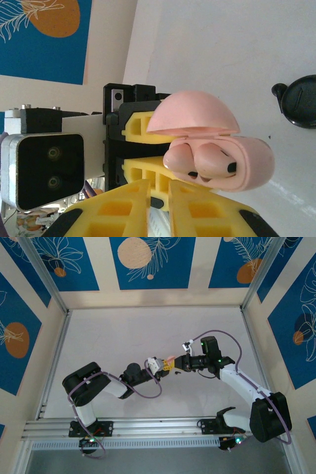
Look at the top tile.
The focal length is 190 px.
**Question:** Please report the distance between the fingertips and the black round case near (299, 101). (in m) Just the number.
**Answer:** 0.162

